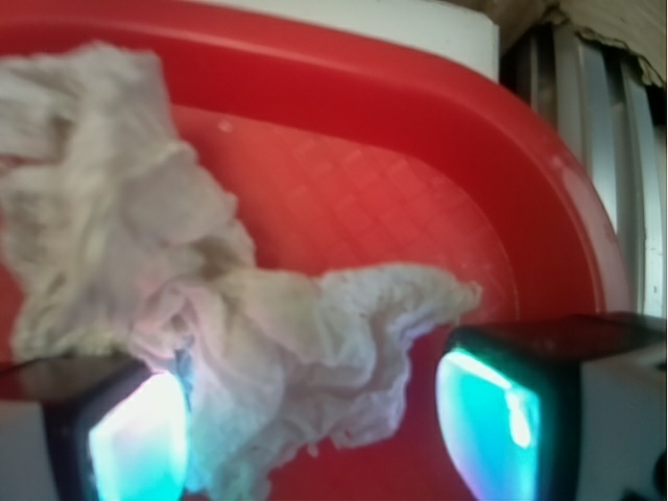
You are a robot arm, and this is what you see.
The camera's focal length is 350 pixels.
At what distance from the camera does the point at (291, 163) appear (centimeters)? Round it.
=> Close to 8 cm.
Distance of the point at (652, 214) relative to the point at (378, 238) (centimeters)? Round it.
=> Roughly 8 cm in a straight line.
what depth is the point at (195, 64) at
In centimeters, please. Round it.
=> Looks like 7 cm.
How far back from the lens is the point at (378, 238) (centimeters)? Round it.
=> Roughly 8 cm from the viewpoint.
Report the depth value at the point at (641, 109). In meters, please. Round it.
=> It's roughly 0.09 m from the lens.
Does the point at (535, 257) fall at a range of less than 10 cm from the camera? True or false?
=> true
